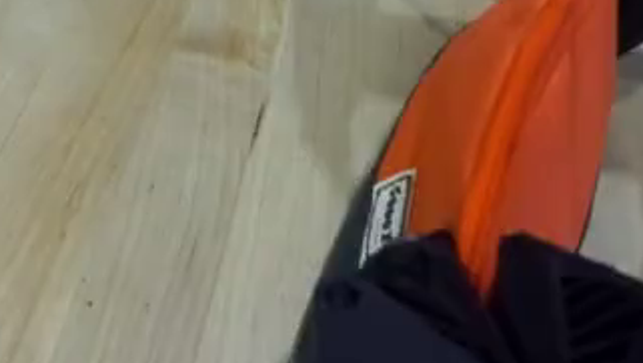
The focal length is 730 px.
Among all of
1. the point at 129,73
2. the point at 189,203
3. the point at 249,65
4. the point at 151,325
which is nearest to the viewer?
the point at 151,325

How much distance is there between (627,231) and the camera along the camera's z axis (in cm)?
33.6

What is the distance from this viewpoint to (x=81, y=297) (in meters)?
0.247

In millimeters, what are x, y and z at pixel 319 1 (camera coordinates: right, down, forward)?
(-1, -93, 380)

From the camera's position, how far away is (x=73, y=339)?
0.237 metres

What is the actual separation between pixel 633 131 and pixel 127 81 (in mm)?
255

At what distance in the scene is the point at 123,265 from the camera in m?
0.258

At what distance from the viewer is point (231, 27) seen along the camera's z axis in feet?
1.148

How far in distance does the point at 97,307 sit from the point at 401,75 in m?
0.189

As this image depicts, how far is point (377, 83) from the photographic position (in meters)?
0.352

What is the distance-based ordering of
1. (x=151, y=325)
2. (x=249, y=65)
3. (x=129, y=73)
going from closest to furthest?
(x=151, y=325)
(x=129, y=73)
(x=249, y=65)

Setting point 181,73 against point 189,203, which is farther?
point 181,73

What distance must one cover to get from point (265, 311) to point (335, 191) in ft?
0.216

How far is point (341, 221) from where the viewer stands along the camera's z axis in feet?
0.973

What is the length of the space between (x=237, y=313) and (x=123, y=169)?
75 millimetres

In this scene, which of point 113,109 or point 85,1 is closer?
point 113,109

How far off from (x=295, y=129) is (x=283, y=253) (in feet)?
0.212

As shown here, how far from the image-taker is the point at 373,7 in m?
0.388

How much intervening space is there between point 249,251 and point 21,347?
0.284 feet

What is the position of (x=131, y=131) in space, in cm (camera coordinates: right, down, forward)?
(-7.8, -2.0, 29.6)

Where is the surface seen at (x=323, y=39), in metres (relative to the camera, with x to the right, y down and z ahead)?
(0.001, -0.070, 0.361)

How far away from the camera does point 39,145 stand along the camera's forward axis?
0.918 feet

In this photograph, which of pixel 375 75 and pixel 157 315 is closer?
pixel 157 315
